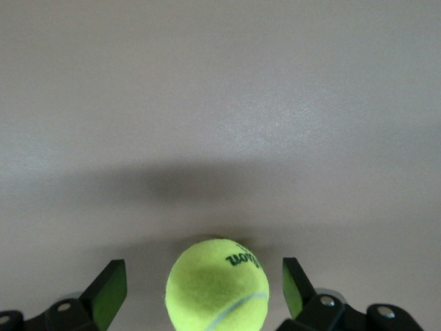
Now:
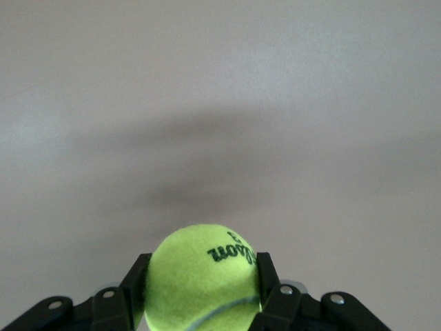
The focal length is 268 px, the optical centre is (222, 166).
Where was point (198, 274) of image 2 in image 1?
moved
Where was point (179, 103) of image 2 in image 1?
[146, 84]
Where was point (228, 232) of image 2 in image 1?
moved
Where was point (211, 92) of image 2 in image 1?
[199, 72]
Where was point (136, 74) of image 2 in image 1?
[84, 35]
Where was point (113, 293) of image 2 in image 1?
on the gripper
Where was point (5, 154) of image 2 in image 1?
out of view
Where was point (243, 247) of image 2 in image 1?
moved
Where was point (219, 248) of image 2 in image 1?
moved
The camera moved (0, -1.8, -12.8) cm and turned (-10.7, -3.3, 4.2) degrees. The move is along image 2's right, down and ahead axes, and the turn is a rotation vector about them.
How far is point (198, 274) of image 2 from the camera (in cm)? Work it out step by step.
Same point in image 1: it moved, so can't triangulate
Depth by eye: about 12.5 cm
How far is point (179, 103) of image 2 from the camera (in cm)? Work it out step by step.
Same point in image 1: (146, 84)
Lens distortion: small
Without the rotation = (146, 84) rotated by (10.7, 3.3, -4.2) degrees = (149, 33)
Parallax in y = 33 - 103 = -70 px
Pixels from centre = 33 - 166 = -133 px
Depth = (focal length * move down - pixels from centre * move ahead) / parallax = (268 * (-1.8) - (-133) * (-12.8)) / (-70) = (-482.4 - 1702.4) / (-70) = -2184.8 / (-70) = 31.2 cm
